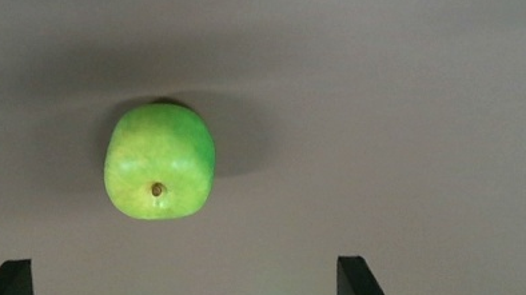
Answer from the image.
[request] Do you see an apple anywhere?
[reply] yes
